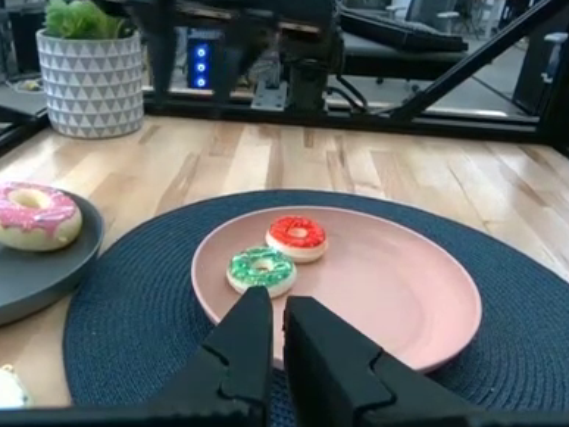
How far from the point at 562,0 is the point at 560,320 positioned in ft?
1.833

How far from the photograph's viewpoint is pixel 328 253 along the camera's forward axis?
1.325ft

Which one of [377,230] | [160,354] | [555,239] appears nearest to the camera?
[160,354]

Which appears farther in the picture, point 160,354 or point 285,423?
point 160,354

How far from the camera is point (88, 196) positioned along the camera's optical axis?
0.506m

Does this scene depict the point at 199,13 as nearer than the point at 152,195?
Yes

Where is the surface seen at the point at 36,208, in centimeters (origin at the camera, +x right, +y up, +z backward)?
(-21.3, 0.4, -38.9)

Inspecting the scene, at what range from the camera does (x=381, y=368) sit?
69 mm

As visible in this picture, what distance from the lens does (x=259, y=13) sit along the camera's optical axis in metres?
0.344

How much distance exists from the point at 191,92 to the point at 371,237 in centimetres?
52.7

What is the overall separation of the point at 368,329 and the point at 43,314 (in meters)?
0.229

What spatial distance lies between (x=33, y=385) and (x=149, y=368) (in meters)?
0.070

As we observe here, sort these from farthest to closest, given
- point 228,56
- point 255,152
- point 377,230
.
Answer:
point 255,152 > point 377,230 > point 228,56

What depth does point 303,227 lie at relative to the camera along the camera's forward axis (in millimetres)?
403

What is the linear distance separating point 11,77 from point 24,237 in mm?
4322

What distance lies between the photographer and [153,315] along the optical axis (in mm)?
333

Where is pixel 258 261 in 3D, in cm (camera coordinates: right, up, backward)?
(-2.1, -3.6, -35.9)

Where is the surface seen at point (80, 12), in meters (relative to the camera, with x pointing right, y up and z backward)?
(-0.285, 0.280, -0.644)

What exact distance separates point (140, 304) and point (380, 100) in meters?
0.625

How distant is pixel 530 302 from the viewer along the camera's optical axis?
391 millimetres

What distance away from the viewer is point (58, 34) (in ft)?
2.113

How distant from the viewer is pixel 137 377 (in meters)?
0.281
